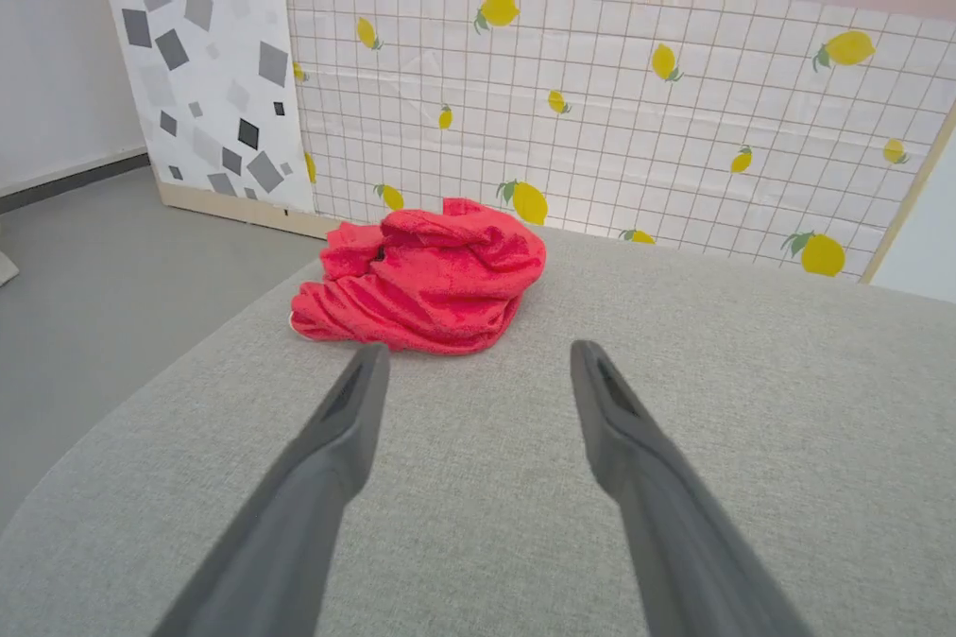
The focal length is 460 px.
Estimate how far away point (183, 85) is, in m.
1.169
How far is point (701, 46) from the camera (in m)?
0.789
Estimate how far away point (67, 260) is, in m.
1.183
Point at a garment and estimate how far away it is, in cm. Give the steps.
Pixel: (432, 272)
Edges: (322, 262), (529, 286)
Span in pixels = sqrt((529 - 322)**2 + (286 - 262)**2) = 208 px
True span ~ 15.9 cm
Distance from the camera = focal length * true span / span in pixels = 460 * 15.9 / 208 = 35.2 cm
